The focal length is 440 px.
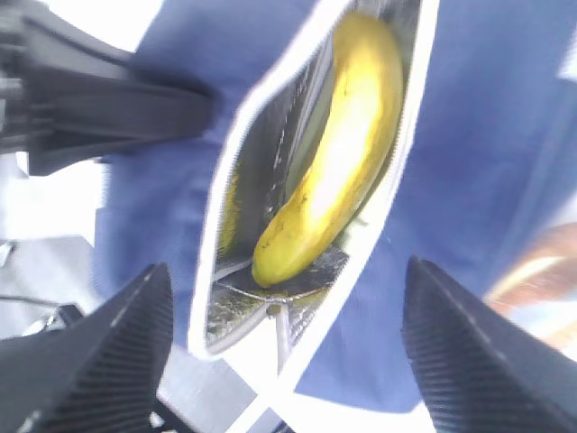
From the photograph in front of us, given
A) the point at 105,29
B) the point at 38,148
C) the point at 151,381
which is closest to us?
the point at 151,381

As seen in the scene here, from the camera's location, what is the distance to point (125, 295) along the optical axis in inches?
3.86

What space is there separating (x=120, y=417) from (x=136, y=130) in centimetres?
14.8

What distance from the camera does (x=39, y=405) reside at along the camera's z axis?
62 millimetres

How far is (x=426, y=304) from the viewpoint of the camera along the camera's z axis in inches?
4.03

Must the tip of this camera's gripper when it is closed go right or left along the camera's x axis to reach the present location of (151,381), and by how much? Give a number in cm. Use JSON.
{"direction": "left", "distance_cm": 3.1}

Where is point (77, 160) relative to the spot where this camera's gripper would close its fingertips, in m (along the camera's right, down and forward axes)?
(-0.092, -0.043, 0.073)

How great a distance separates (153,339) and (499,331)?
75 millimetres

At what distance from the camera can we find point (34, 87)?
16.5 cm

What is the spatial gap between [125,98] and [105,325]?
0.444 ft

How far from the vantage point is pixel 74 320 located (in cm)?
56.7

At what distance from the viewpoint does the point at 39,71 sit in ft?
0.535

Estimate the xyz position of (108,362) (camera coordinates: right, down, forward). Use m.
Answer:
(-0.034, 0.030, 0.082)

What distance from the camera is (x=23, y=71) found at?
0.160m

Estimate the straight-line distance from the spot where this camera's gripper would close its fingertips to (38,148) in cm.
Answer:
12.4

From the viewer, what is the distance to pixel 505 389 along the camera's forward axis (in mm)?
70

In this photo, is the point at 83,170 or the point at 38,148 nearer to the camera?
the point at 38,148

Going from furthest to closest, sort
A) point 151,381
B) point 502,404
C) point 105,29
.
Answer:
point 105,29 → point 151,381 → point 502,404

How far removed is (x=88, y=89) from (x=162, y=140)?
4.9 cm

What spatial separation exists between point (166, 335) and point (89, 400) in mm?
41

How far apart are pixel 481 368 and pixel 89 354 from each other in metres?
0.068

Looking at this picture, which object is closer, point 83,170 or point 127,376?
point 127,376

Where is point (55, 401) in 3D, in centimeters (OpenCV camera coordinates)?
(-3.3, 2.9, 6.3)

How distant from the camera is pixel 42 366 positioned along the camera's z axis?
0.073m

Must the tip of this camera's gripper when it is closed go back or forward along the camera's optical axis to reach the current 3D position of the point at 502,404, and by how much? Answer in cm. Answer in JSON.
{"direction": "back", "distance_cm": 5.1}

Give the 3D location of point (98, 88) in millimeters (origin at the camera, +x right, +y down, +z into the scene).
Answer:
(-80, -46, 184)
